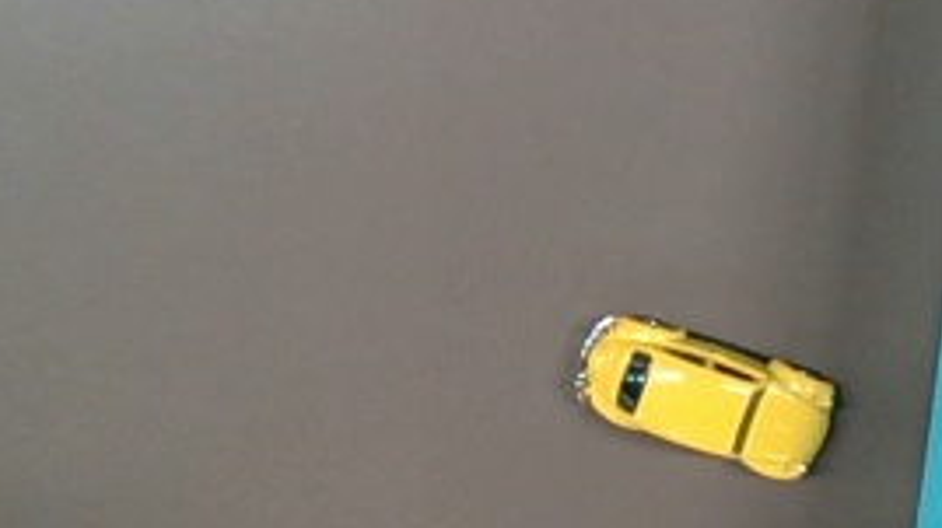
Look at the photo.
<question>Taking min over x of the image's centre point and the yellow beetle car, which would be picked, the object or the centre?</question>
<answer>the centre</answer>
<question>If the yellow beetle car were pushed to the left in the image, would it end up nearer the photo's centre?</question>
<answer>yes</answer>
